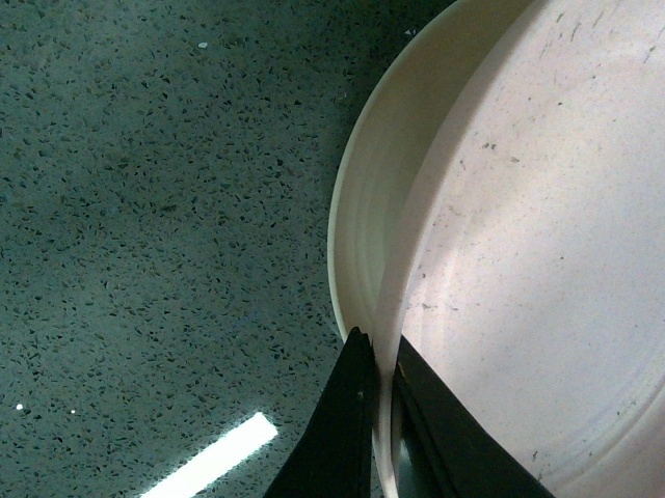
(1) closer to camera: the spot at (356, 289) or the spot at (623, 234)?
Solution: the spot at (623, 234)
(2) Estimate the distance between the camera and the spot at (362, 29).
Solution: 17.4cm
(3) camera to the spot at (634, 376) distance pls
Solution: 15.4cm
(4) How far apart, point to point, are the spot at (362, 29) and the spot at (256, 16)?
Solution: 4.4cm
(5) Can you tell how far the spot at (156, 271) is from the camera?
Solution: 17.7cm
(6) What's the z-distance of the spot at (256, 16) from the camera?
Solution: 16.7cm
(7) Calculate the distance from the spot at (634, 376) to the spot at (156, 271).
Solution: 19.4cm
